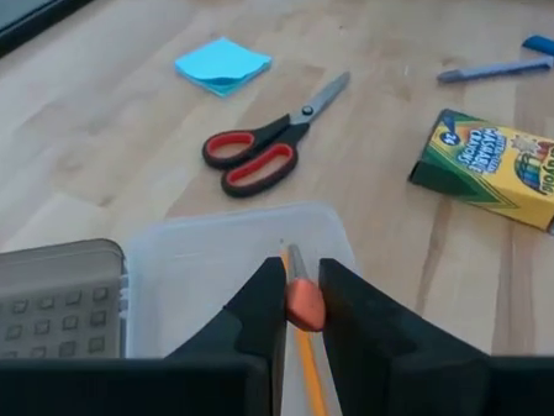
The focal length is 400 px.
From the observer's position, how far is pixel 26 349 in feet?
0.75

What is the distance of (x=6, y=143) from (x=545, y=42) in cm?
56.3

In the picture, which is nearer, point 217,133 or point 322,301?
point 322,301

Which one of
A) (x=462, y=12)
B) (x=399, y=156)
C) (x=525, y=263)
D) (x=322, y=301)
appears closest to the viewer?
(x=322, y=301)

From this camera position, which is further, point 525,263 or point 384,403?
point 525,263

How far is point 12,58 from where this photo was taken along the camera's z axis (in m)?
0.44

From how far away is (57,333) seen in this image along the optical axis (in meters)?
0.24

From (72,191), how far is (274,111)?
191 millimetres

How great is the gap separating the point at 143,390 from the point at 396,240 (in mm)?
269

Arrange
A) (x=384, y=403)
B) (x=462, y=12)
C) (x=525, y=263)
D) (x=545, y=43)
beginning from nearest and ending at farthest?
(x=384, y=403) → (x=525, y=263) → (x=545, y=43) → (x=462, y=12)

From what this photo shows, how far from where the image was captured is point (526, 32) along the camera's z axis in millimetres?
471

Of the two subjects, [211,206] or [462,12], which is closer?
[211,206]

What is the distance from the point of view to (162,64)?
431 mm

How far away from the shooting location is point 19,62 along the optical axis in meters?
0.44

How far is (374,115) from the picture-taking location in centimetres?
37.6

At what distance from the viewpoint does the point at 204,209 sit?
303 mm

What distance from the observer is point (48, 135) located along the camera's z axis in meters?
0.36

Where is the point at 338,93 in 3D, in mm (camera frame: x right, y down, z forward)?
(61, -113, 397)

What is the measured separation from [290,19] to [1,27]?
0.34 m

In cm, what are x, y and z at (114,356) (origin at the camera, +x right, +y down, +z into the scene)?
(-9.4, 8.6, 22.8)

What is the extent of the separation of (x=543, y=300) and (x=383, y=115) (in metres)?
0.20

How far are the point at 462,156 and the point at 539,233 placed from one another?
0.08 metres

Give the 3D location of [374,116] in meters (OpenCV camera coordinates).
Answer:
(0.091, -0.085, 0.374)
